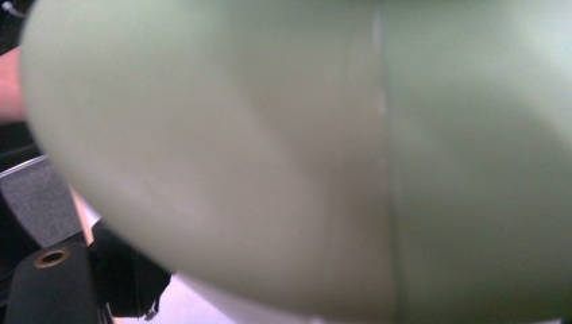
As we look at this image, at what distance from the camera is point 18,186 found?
3.126ft

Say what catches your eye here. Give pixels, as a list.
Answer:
- green bottle (283,154)

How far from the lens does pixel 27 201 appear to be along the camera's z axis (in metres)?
0.925

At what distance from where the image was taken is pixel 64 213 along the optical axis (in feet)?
2.968
